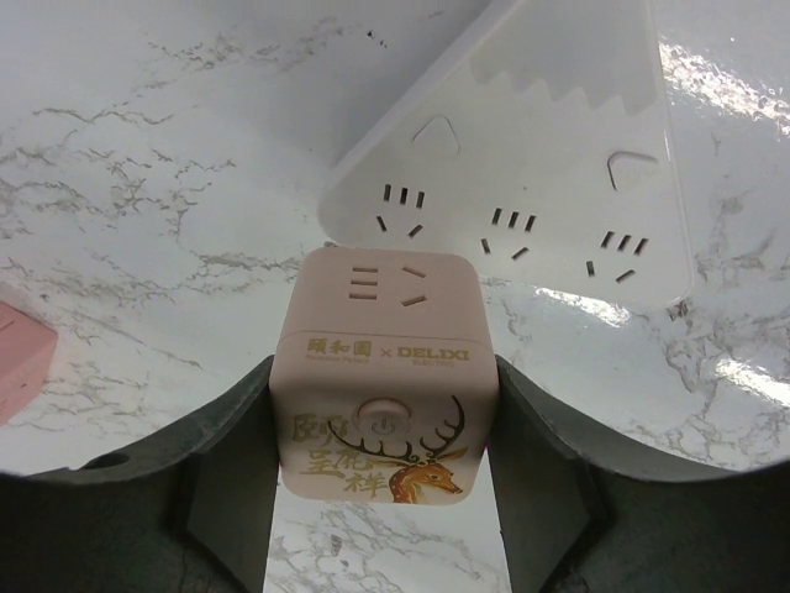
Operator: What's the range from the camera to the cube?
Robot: 4.4 inches
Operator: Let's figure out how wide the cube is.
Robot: 2.1 inches
